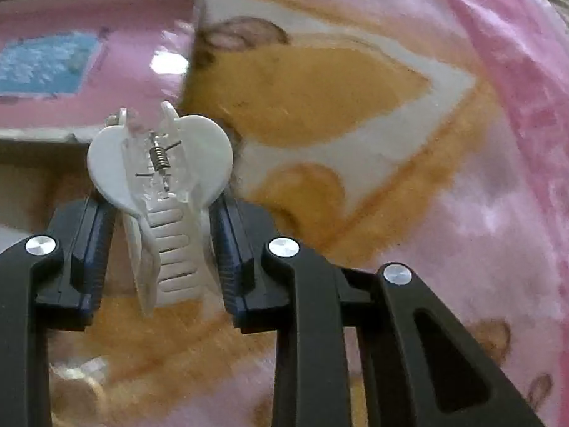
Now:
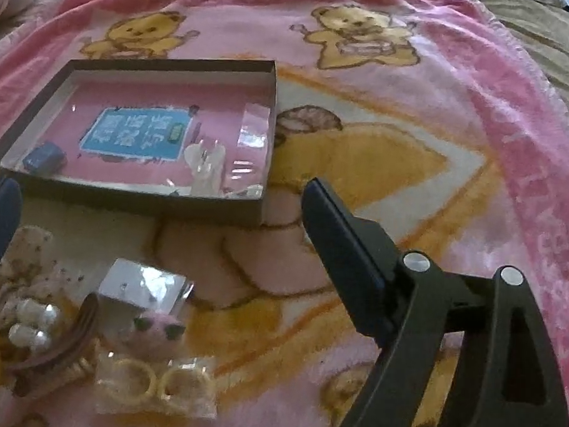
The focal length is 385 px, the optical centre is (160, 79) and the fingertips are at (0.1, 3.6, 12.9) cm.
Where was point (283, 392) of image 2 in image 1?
[203, 410]
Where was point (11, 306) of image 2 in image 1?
out of view
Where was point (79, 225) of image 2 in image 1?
out of view
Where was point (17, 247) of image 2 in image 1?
out of view
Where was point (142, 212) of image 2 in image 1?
[35, 164]
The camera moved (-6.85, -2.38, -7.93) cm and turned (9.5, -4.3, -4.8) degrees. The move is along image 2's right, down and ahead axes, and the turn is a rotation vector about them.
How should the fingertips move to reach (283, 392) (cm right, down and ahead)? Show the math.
In image 1: (203, 410)
Lens distortion: noticeable, but triangulation still works here
Without the rotation = (203, 410) rotated by (-9.5, 4.3, 4.8) degrees = (207, 550)
Shift in y = 550 - 392 = 158 px
Pixels from centre = 550 - 79 = 471 px
Depth = (focal length × move down - pixels from centre × move ahead) / shift = (385 × (-2.38) - 471 × (-7.93)) / 158 = (-916.3 - (-3735.03)) / 158 = 2818.73 / 158 = 17.8 cm
Right of the camera ≈ 8.0 cm
Down from the camera ≈ 20.5 cm
From the fingertips = (right, down, depth) - fingertips = (8.0, 20.5, 17.8) - (0.1, 3.6, 12.9) = (7.9, 16.9, 4.9) cm
Would closing now pinch that exact spot? no
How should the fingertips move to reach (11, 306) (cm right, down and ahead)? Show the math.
In image 1: out of view, so can't triangulate
Estimated depth ≈ 25.1 cm
Right of the camera ≈ -11.9 cm
Down from the camera ≈ 18.2 cm
From the fingertips = (right, down, depth) - fingertips = (-11.9, 18.2, 25.1) - (0.1, 3.6, 12.9) = (-12.0, 14.6, 12.2) cm
Would closing now pinch that exact spot? no
